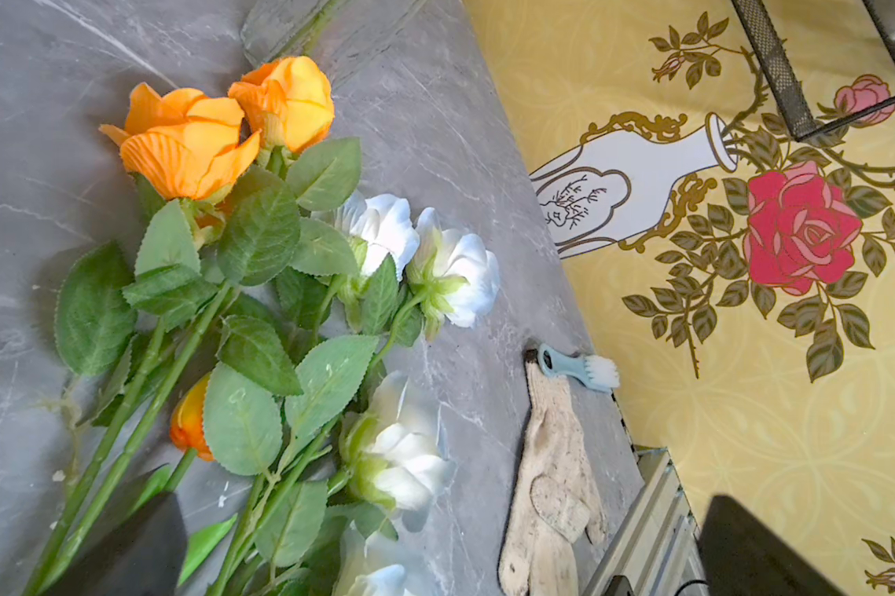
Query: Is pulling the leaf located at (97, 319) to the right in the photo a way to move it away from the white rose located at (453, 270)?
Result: No
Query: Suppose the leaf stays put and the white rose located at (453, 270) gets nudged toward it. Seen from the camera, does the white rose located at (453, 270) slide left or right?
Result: Left
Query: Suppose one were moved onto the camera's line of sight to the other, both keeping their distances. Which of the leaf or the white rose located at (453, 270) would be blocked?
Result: The white rose
